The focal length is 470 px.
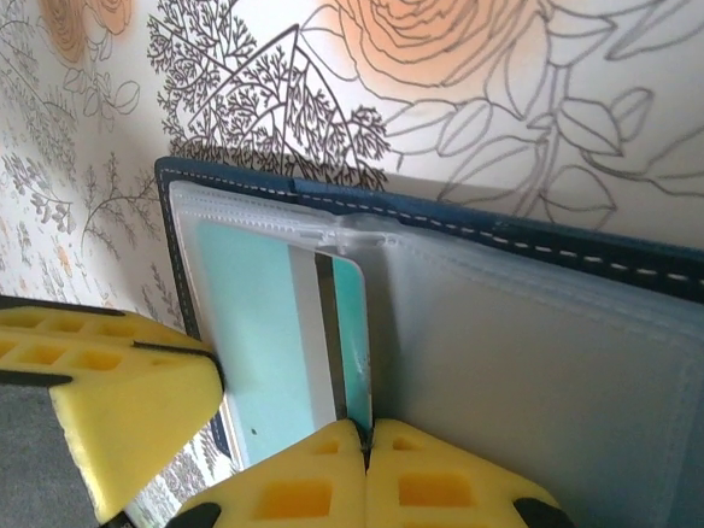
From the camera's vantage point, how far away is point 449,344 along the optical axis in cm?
7.9

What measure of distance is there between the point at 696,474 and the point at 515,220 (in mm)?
40

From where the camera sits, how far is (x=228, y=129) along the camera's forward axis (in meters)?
0.11

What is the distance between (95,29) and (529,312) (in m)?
0.15

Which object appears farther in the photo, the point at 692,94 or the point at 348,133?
the point at 348,133

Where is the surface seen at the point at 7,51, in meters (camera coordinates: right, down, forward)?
(-0.154, -0.095, 0.211)

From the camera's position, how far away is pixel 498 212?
0.228 ft

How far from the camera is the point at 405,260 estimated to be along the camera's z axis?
0.08 m

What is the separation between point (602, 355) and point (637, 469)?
17 mm

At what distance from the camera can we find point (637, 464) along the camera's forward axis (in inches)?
2.48

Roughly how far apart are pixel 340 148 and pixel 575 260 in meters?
0.05

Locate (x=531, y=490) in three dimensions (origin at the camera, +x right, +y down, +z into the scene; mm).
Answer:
(25, 32, 65)

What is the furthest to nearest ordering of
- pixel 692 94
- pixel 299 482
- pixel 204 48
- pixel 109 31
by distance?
pixel 109 31 > pixel 204 48 > pixel 299 482 > pixel 692 94

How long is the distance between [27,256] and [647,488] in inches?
14.36

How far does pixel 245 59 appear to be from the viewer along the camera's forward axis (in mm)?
100

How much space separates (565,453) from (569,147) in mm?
45

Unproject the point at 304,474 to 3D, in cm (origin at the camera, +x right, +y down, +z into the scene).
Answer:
(-0.7, 3.2, 7.1)

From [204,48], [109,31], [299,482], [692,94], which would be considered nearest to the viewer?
[692,94]

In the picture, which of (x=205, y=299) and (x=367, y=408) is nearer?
(x=367, y=408)

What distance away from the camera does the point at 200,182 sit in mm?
122

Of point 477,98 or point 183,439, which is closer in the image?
point 477,98

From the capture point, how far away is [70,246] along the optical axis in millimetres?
238

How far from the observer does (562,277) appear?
0.210ft
